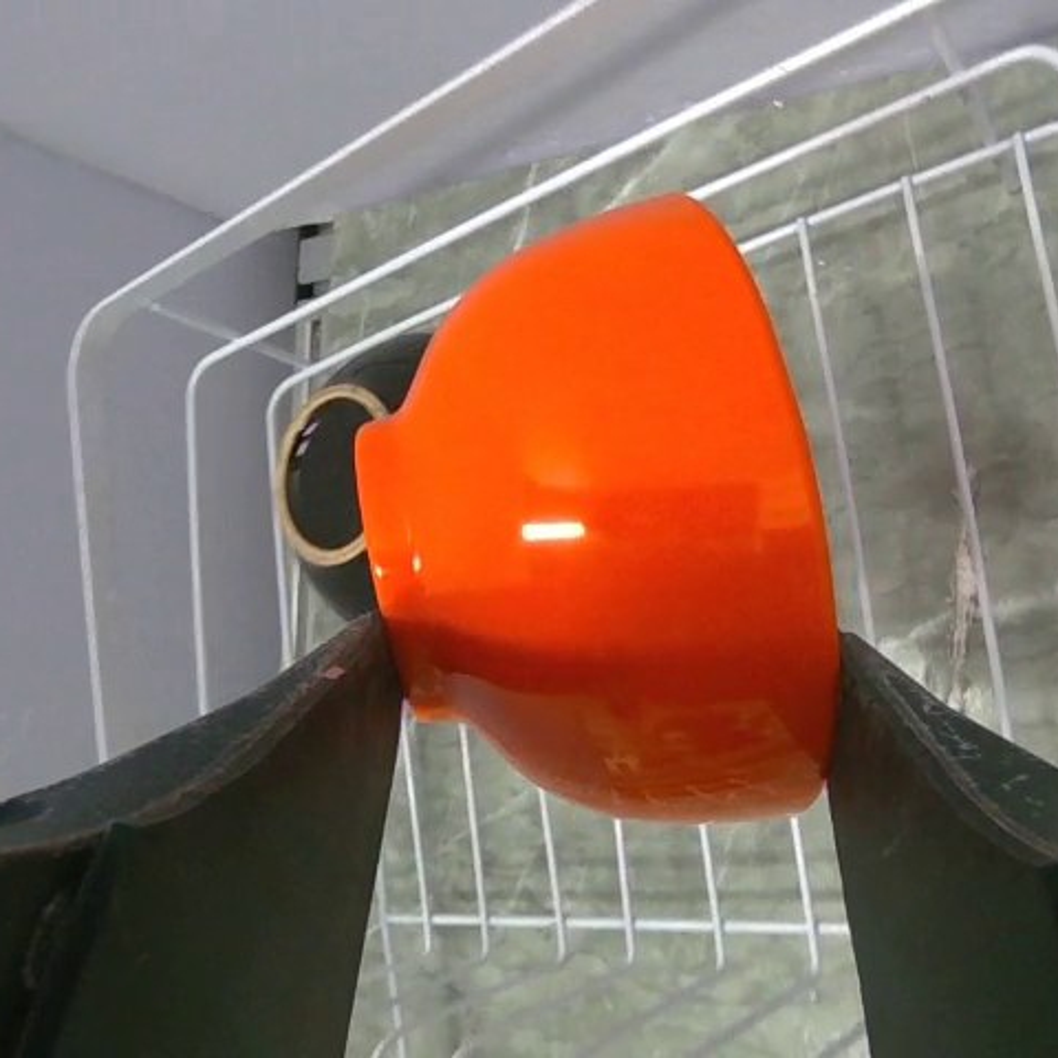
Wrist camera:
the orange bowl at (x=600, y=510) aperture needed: 2.5 in.
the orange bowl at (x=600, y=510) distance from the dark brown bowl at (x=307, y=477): 7.5 in.
